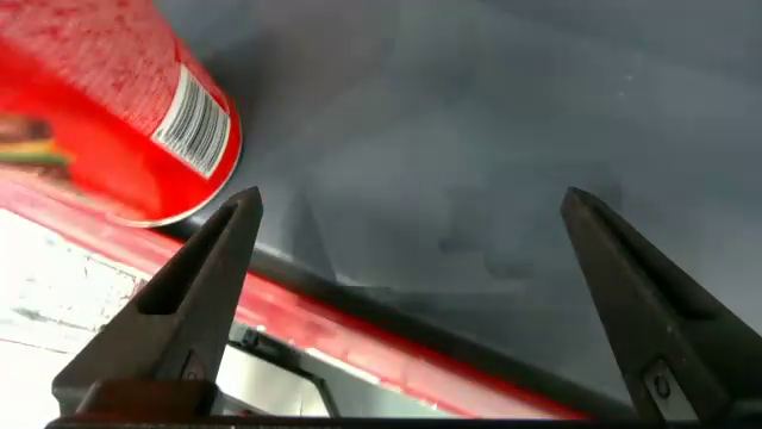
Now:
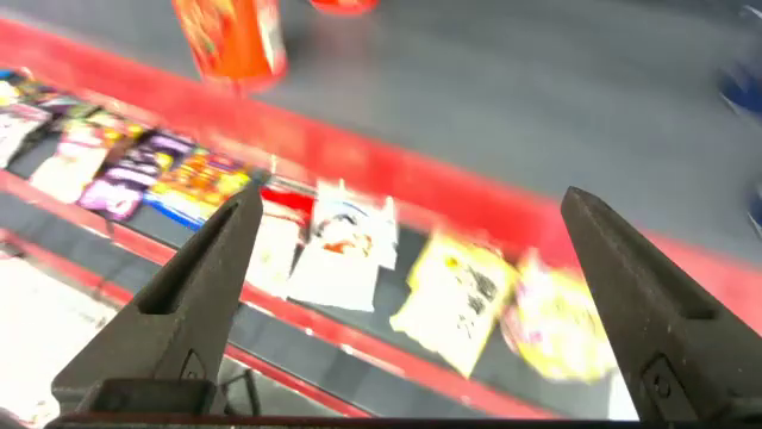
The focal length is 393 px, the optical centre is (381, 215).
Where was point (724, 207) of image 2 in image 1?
out of view
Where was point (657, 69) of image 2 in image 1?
out of view
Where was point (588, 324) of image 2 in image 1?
hidden
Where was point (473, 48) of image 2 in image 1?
[538, 43]
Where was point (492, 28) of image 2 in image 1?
out of view
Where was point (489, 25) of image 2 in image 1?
out of view
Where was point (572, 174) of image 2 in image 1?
hidden
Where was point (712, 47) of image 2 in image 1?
out of view
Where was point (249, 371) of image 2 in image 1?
hidden
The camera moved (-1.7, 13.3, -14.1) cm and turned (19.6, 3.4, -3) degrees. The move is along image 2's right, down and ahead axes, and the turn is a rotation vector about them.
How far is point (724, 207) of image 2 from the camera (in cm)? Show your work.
Match in image 1: out of view, so can't triangulate
Estimated depth ≈ 24.0 cm
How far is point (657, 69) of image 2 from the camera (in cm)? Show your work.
Match in image 1: out of view, so can't triangulate
Estimated depth ≈ 32.6 cm
